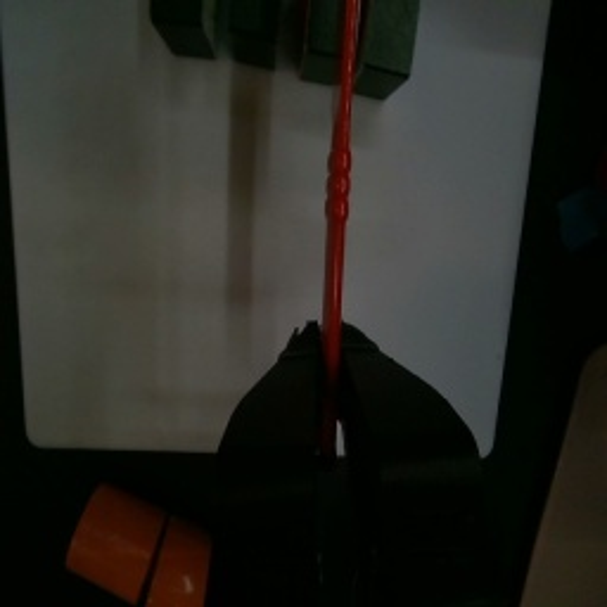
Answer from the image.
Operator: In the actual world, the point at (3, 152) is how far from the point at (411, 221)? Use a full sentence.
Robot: The segment joining the point at (3, 152) and the point at (411, 221) has a length of 20.2 cm.
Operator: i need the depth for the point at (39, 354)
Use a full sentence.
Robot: By my estimate, the point at (39, 354) is 18.9 cm from the camera.
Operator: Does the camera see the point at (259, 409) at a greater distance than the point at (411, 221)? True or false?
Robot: false
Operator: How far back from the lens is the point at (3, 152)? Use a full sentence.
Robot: The distance from the camera to the point at (3, 152) comes out to 17.3 cm.
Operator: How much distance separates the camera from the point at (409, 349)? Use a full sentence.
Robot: The distance between the lens and the point at (409, 349) is 21.2 cm.
